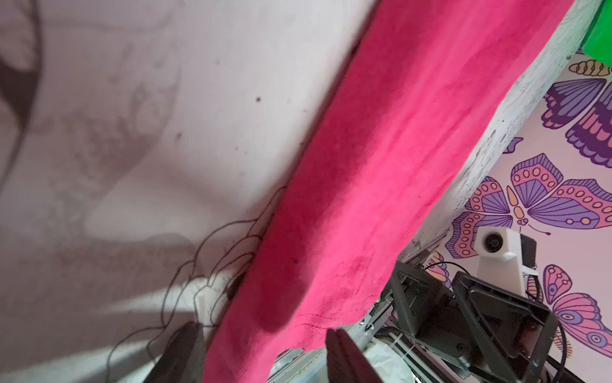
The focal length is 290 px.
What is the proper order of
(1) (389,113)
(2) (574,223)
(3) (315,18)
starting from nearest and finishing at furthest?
(3) (315,18)
(1) (389,113)
(2) (574,223)

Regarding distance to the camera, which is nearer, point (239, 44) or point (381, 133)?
point (239, 44)

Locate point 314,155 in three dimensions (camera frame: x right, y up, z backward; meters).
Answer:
(0.002, 0.010, -0.087)

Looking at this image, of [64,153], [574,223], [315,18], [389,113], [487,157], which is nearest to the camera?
[64,153]

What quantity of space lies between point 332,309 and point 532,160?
26.23 inches

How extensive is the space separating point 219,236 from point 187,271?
0.012m

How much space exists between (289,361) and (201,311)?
159mm

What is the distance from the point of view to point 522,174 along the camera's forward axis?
2.184ft

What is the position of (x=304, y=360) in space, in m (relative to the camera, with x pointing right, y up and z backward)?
(-0.003, -0.143, -0.270)

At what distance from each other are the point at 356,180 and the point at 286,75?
0.124 ft

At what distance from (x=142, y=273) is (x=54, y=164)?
0.113 ft

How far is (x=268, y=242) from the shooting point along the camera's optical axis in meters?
0.096

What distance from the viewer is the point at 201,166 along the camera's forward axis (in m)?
0.062

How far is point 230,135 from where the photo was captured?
2.49 inches

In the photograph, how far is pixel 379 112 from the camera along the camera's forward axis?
0.082m

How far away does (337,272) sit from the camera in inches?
6.27

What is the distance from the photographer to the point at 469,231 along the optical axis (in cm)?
72.5

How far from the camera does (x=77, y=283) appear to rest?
0.054 metres

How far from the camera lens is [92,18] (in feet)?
0.113

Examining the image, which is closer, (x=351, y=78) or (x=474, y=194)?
(x=351, y=78)

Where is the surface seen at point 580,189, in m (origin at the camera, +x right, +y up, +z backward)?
(0.509, 0.005, -0.619)

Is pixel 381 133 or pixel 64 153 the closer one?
pixel 64 153
